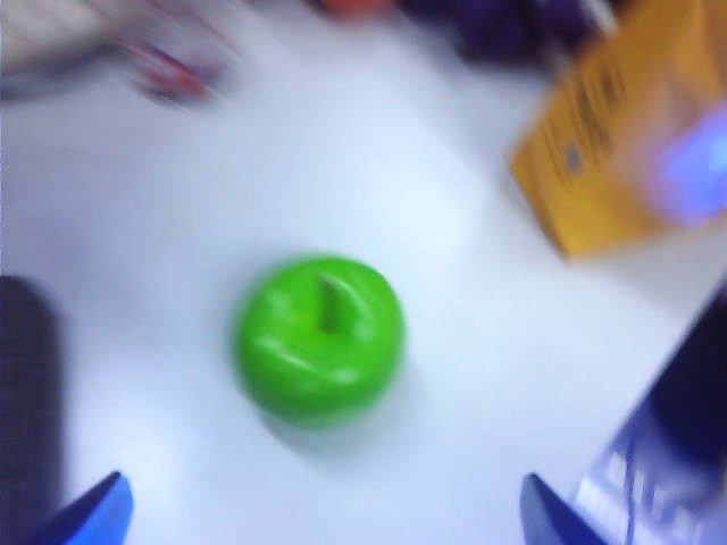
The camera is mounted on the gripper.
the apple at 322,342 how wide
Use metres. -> Approximately 0.076 metres.
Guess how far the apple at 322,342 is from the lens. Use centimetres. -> Approximately 21.2 centimetres.
